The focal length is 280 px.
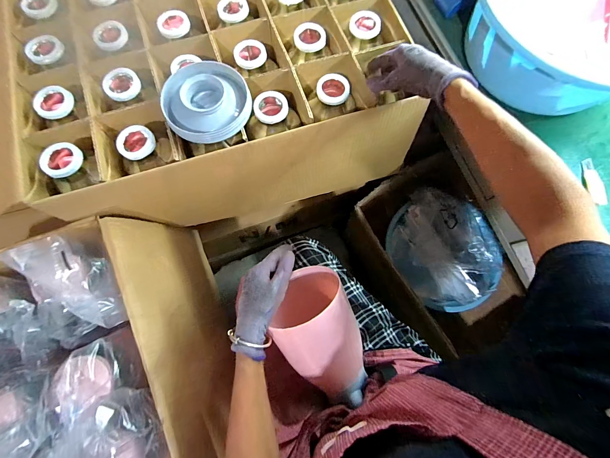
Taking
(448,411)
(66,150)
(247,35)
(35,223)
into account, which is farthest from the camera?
(35,223)

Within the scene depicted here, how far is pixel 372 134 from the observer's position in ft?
1.772

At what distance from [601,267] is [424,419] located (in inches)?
7.85

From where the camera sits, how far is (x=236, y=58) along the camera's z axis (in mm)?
506

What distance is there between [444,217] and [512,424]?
67.7cm

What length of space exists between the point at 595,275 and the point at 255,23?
0.618 metres

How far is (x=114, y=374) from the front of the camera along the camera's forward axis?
0.435 meters

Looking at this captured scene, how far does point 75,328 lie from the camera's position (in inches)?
18.61

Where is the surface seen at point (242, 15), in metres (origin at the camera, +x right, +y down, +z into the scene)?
(-0.120, -0.407, 0.541)

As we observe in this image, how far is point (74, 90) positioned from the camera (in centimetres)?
49.0

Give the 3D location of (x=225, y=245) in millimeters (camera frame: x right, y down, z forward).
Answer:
(-262, 56, 940)

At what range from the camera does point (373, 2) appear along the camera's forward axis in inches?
21.18

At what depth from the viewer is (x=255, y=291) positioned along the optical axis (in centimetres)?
40.5

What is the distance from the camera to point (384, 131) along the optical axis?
0.536m

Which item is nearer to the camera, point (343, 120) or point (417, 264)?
point (343, 120)

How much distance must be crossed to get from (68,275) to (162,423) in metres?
0.244

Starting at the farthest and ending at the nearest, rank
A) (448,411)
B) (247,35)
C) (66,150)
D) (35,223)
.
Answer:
1. (35,223)
2. (247,35)
3. (66,150)
4. (448,411)

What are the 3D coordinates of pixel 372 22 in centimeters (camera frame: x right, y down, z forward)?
(12.7, -38.5, 52.6)

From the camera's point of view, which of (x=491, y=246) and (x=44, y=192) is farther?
(x=491, y=246)

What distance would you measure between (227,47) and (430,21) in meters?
0.441

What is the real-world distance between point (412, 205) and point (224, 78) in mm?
631

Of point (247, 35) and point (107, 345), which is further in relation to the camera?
point (247, 35)

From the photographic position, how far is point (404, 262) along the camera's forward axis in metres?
0.882
